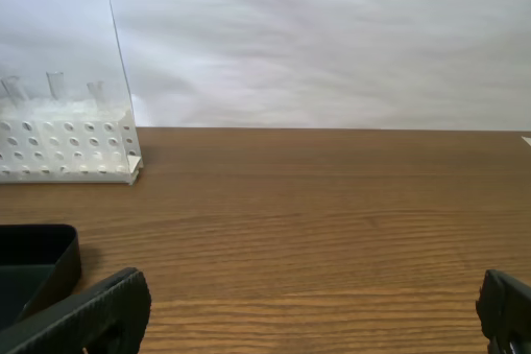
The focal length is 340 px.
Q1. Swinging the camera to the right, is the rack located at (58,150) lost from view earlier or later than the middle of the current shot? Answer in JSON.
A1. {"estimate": "earlier"}

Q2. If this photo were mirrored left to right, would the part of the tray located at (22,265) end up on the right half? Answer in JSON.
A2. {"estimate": "yes"}

